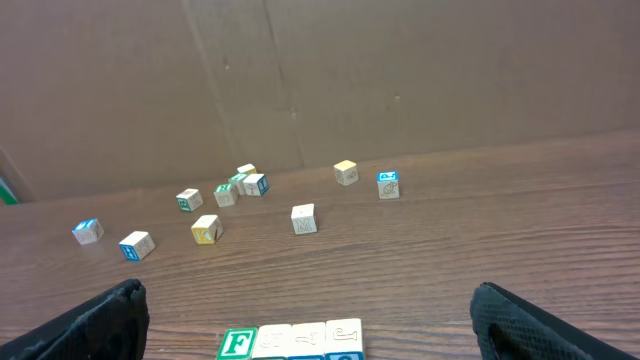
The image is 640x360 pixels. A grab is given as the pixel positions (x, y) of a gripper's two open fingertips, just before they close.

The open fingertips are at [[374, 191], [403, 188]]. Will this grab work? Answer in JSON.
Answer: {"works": true}

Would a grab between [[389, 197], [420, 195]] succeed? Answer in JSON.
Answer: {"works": false, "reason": "finger_hits_object"}

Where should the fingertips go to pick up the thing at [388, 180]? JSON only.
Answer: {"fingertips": [[372, 191], [406, 189]]}

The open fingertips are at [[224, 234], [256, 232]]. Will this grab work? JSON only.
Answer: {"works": false, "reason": "misses"}

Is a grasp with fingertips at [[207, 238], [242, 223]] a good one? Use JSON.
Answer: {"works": false, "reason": "finger_hits_object"}

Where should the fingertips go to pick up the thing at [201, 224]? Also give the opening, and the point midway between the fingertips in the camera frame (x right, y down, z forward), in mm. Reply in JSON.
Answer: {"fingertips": [[191, 239], [226, 225]], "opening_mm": 55, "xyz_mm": [-164, 82, 493]}

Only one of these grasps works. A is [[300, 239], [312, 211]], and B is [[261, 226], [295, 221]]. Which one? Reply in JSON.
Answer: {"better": "A", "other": "finger_hits_object"}

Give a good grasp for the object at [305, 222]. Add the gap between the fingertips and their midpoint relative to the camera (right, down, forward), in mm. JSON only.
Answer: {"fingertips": [[289, 227], [324, 221]], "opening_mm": 51, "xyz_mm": [-14, 65, 457]}

